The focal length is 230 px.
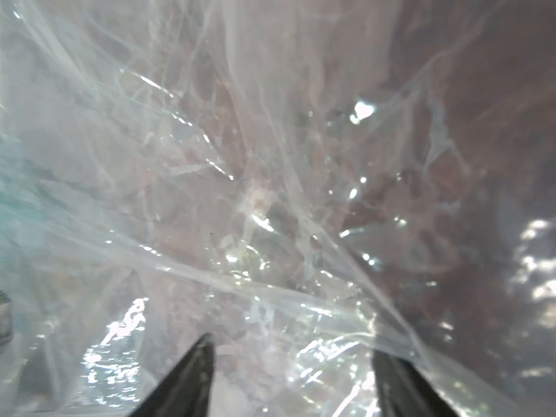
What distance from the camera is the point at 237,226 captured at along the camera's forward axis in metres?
0.13

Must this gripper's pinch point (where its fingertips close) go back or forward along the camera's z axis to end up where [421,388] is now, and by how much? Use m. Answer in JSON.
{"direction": "back", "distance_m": 0.032}

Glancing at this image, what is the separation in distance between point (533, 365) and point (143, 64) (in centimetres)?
21.0

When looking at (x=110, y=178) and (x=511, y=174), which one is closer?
(x=511, y=174)

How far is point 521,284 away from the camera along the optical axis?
0.07 m

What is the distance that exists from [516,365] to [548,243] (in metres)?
0.04

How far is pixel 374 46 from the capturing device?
0.07m

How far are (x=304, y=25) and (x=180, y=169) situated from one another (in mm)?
96

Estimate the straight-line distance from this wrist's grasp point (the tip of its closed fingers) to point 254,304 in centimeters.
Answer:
4.3

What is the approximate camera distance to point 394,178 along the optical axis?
0.08 m

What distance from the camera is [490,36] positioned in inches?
2.31

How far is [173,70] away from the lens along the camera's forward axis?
0.416ft

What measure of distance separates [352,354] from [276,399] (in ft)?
0.21

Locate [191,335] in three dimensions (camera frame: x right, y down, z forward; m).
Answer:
(-0.062, 0.086, 0.174)

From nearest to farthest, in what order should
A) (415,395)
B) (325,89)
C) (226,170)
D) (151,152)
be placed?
(415,395) → (325,89) → (226,170) → (151,152)

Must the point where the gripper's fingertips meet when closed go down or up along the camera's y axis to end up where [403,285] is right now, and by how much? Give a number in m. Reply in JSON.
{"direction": "up", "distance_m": 0.024}

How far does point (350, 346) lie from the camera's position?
10.4 cm

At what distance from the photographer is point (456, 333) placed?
3.10 inches

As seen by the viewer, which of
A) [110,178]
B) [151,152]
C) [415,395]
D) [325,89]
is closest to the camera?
[415,395]

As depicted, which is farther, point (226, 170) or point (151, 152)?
point (151, 152)

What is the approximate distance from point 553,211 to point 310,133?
7.7cm

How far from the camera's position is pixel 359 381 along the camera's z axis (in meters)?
0.10

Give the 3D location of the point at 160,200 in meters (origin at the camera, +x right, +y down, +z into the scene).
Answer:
(-0.076, -0.005, 0.159)

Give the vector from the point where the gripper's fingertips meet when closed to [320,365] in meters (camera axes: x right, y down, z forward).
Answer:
(0.014, 0.022, 0.021)

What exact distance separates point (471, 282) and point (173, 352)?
20.9cm

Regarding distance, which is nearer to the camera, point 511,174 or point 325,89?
point 511,174

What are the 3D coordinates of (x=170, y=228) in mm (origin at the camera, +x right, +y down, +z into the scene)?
(-70, 12, 160)
